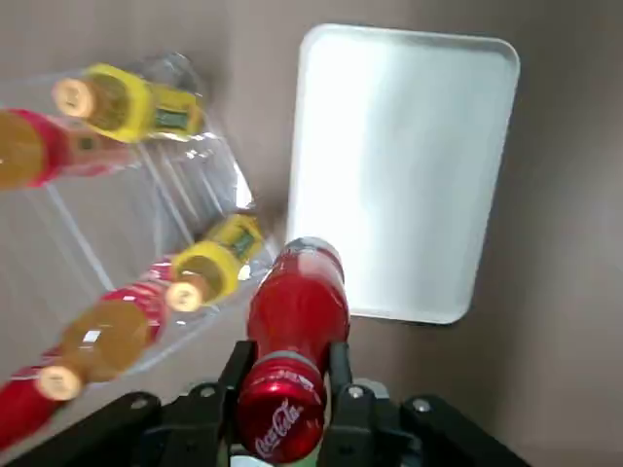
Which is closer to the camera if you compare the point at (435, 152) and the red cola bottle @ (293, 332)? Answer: The red cola bottle @ (293, 332).
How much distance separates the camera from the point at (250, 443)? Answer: 4.5 inches.
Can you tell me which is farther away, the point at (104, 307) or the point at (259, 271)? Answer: The point at (259, 271).
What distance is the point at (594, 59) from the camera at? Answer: 17.9 inches.
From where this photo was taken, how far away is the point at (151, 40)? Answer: 18.9 inches.
